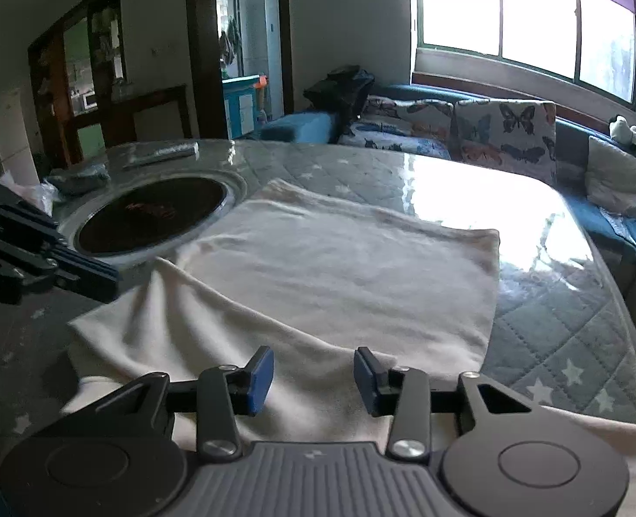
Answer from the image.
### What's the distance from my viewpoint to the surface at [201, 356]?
The distance between the lens and the surface at [201, 356] is 19 cm.

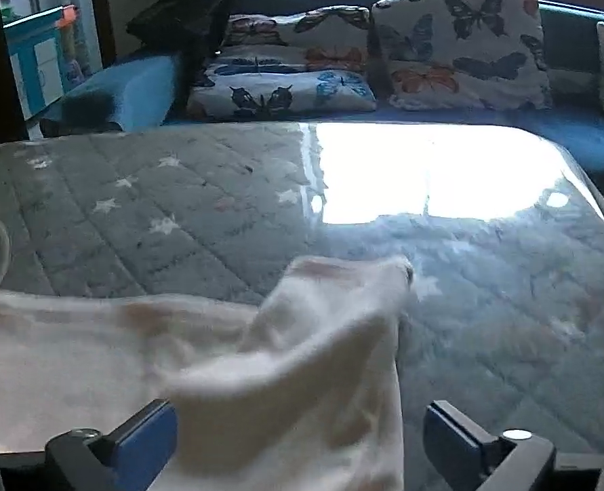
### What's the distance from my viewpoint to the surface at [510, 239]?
The distance between the lens and the surface at [510, 239] is 33 cm.

